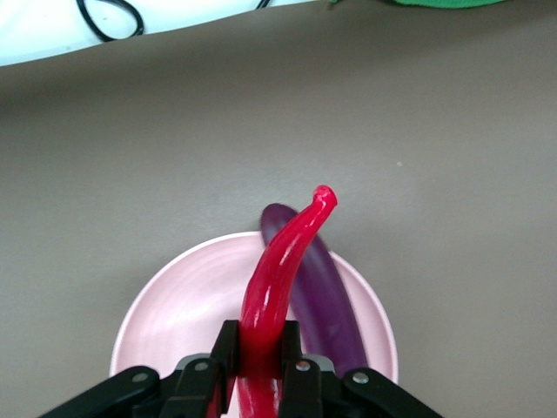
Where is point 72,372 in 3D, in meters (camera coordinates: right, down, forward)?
(-0.152, 0.116, 0.244)

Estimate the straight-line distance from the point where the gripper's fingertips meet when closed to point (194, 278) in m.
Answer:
0.10

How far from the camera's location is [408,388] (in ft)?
0.86

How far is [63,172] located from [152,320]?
5.22 inches

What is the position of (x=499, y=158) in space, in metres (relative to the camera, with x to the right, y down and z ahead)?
(0.186, -0.047, 0.285)

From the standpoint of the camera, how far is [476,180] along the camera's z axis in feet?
0.92

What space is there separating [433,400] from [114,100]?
34.4 cm

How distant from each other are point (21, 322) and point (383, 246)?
279mm

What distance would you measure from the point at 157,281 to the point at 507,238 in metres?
0.28

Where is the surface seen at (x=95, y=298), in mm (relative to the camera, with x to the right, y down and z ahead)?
(-139, 64, 250)

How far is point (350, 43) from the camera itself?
284mm

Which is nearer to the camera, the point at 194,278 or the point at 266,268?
the point at 266,268

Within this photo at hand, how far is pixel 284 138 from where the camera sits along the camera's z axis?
273 mm

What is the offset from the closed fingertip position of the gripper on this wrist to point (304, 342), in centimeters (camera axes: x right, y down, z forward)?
(2.5, 2.1, 5.2)

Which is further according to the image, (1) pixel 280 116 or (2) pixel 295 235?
(1) pixel 280 116

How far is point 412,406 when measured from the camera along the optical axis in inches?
3.77

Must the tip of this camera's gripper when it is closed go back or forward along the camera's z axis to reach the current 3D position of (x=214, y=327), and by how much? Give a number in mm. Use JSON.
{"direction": "forward", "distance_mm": 83}

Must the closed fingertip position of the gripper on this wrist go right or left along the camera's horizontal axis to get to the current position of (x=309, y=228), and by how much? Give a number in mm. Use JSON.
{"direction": "right", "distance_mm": 24}

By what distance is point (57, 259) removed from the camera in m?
0.25

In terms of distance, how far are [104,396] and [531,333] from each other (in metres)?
0.31

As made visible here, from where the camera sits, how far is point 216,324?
0.811 feet

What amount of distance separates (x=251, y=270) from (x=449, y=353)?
171 mm

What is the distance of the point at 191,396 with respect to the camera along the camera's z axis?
9.4cm

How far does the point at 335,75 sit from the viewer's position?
0.920 ft

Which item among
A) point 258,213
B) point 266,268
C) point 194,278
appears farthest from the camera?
point 258,213

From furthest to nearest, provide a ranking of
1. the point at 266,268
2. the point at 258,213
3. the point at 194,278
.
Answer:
the point at 258,213 → the point at 194,278 → the point at 266,268
